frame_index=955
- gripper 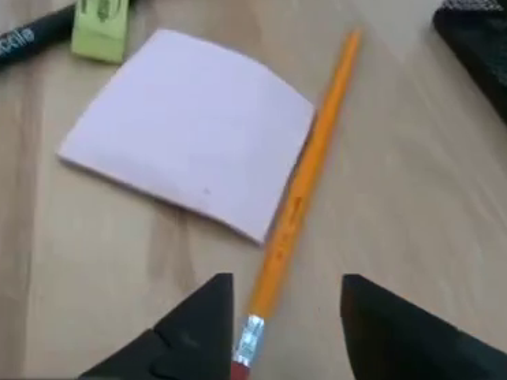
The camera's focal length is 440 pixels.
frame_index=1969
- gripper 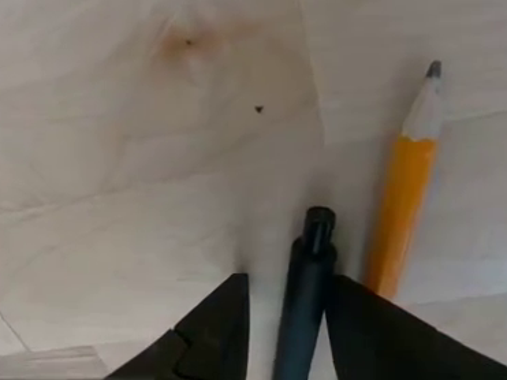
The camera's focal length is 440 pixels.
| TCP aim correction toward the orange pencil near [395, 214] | 1 inch right, 1 inch up. |
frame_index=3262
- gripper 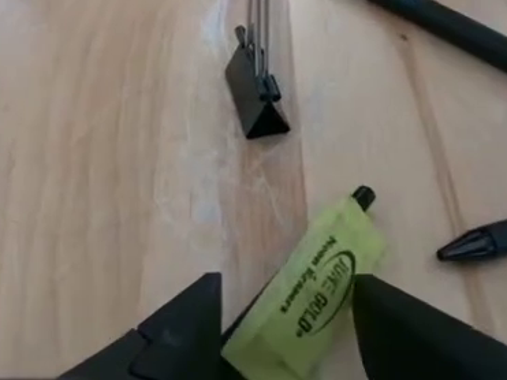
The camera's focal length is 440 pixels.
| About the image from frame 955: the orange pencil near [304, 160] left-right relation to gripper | Right. |
